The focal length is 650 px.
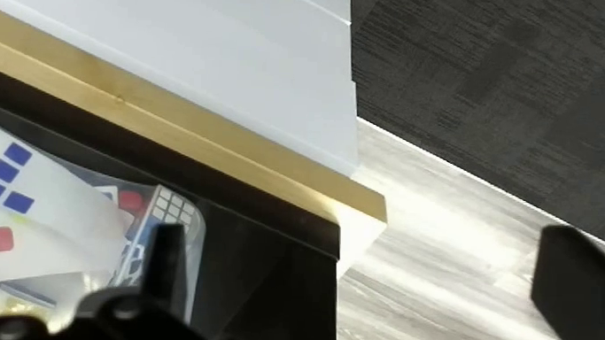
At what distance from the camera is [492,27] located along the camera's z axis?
1370 millimetres

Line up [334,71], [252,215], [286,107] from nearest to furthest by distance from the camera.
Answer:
[252,215], [286,107], [334,71]

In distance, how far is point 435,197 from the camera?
1637 mm

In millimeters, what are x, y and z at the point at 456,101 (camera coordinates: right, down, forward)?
(336, -151, 1477)

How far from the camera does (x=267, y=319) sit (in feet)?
1.490

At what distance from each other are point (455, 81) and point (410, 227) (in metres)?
0.426

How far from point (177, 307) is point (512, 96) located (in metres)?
1.429

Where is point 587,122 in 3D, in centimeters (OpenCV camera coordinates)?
(62.1, -10.3, 149.7)

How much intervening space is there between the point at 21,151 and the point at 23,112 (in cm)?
2.7

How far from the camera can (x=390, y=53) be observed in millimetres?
1411

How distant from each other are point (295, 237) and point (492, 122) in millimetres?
1126

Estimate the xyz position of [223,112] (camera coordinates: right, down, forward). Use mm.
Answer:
(-63, -46, 510)

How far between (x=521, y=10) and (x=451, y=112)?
26.0cm

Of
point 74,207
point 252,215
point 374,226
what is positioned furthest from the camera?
point 374,226

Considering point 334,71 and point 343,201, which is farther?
point 334,71

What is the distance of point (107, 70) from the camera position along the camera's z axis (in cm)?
46.9

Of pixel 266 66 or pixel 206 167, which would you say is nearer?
pixel 206 167

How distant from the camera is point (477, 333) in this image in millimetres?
1932

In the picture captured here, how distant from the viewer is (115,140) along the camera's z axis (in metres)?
0.448

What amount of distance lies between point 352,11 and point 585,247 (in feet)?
4.108

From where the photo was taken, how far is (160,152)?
463 mm

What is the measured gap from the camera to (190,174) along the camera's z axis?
0.464 meters

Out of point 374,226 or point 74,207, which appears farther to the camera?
point 374,226
